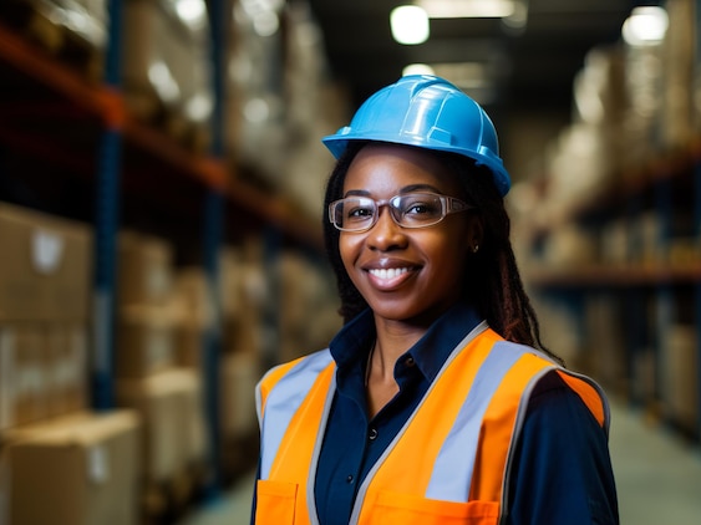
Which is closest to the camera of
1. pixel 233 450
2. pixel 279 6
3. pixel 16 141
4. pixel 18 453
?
pixel 18 453

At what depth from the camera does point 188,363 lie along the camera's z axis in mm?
5204

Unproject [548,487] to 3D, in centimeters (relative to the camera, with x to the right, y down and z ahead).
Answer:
(32, 36, 126)

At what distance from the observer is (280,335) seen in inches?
290

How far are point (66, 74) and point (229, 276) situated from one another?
2.86m

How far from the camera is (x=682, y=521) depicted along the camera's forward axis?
15.0 feet

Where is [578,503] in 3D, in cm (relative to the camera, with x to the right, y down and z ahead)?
(36, 38, 123)

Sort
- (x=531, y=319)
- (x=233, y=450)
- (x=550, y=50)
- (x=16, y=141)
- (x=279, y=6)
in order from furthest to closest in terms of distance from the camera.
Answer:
(x=550, y=50) → (x=279, y=6) → (x=233, y=450) → (x=16, y=141) → (x=531, y=319)

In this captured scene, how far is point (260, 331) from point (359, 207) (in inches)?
207

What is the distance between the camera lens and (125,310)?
4.29m

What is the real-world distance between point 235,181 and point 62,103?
2430 millimetres

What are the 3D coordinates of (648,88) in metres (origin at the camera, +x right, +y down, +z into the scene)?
(2.90, -1.69, 7.65)

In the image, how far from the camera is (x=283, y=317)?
7.70 meters

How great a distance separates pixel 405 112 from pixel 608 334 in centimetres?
949

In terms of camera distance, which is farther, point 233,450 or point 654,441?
point 654,441

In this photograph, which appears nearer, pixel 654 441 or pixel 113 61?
pixel 113 61

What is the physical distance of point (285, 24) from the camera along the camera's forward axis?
7438 mm

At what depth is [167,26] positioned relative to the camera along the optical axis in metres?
4.31

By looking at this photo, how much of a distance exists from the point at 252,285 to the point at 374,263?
4911 mm

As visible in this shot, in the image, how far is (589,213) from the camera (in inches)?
460

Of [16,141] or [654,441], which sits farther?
[654,441]

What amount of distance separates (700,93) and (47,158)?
4727 mm

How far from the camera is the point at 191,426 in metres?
4.73
